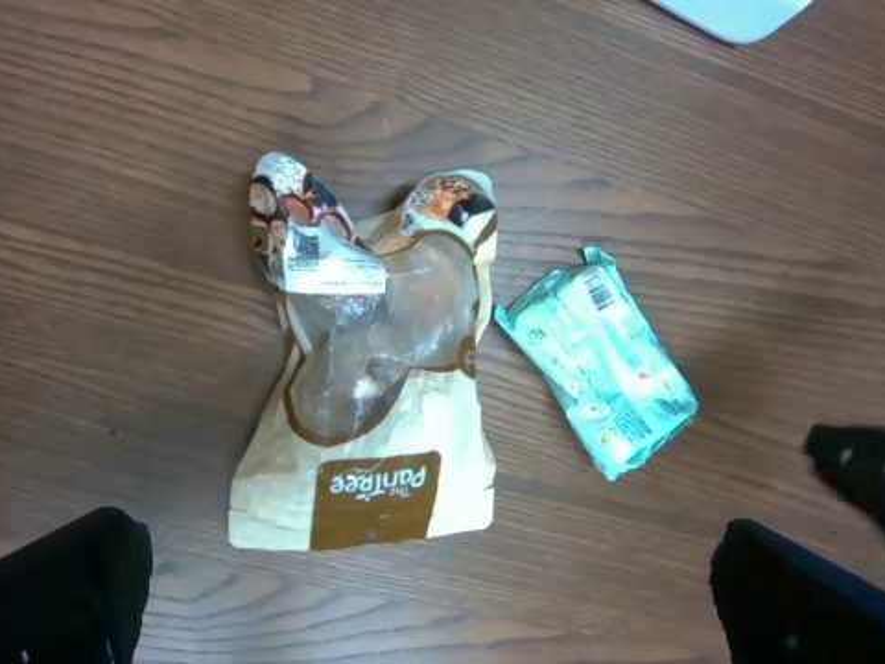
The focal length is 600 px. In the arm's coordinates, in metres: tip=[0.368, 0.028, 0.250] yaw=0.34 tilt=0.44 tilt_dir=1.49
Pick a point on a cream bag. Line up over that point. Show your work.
Cream bag: at (369, 425)
Spot straight below the gripper: (343, 376)
Offset right in the picture ≈ 0.013 m
Offset up in the picture ≈ -0.026 m
Picture right, in the arm's axes = (cos(yaw), sin(yaw)) = (cos(0.34), sin(0.34)) = (0.943, 0.333)
Picture up, in the arm's axes = (-sin(yaw), cos(yaw)) = (-0.333, 0.943)
Move = offset right × picture right + offset up × picture up = 0.013 × (0.943, 0.333) + (-0.026) × (-0.333, 0.943) = (0.021, -0.020) m
New position = tip + move = (0.368, 0.028) + (0.021, -0.020) = (0.389, 0.008) m
Length of the move = √(0.021² + (-0.020)²) = 0.029 m
Lined up to begin with (within 0.02 m)? 0.029 ≥ 0.02, so no
